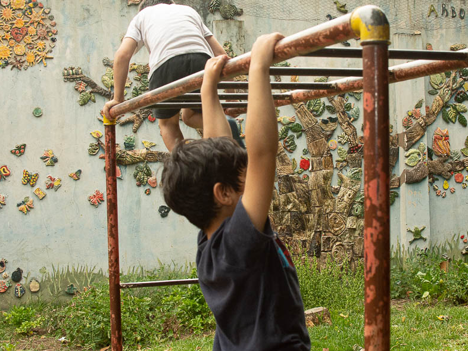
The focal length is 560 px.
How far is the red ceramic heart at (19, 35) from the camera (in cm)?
518.8
